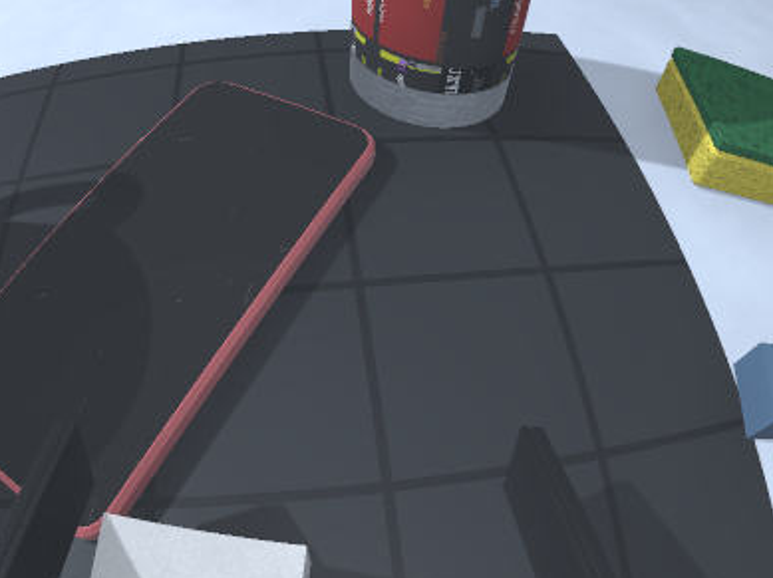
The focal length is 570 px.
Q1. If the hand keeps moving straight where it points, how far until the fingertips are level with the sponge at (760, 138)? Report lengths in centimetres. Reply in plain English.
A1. The forward distance from the fingertips along the gripper's pointing direction to the sponge at (760, 138) is 8.4 centimetres.

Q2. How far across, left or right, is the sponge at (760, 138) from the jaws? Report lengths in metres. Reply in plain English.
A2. The left/right gap between the gripper fingers and the sponge at (760, 138) measures 0.166 metres to the right.

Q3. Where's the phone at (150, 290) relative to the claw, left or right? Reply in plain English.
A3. Relative to the end effector, the phone at (150, 290) falls on the left.

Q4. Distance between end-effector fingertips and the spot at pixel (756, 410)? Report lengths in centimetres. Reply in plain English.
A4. From the end effector fingertips to the spot at pixel (756, 410) it is 12.9 centimetres.

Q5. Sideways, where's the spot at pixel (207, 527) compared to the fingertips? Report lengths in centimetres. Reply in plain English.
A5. Compared with the fingertips, the spot at pixel (207, 527) sits off to the side by 2.1 centimetres to the left.

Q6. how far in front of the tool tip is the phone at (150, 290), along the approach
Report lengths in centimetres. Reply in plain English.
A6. The axial distance from the jaws to the phone at (150, 290) is 5.1 centimetres.

